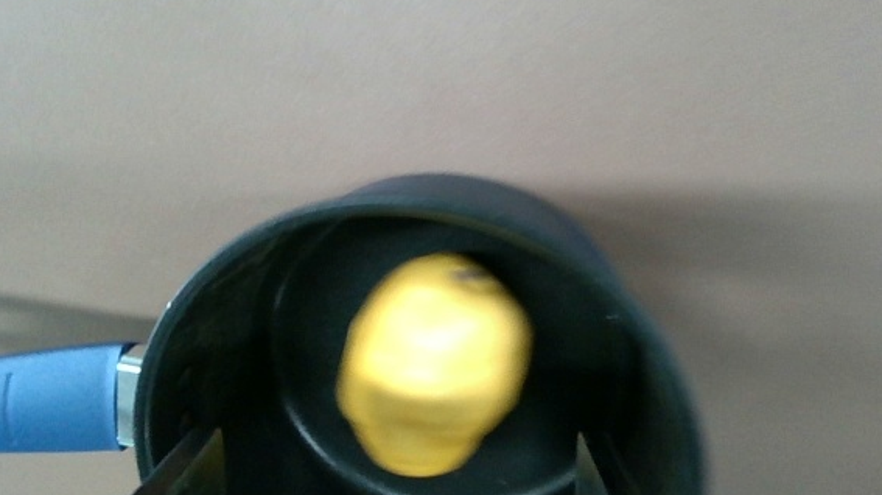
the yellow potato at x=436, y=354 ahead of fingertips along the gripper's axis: 4 cm.
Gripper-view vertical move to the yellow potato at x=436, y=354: Up.
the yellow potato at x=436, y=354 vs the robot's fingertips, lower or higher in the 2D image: Higher.
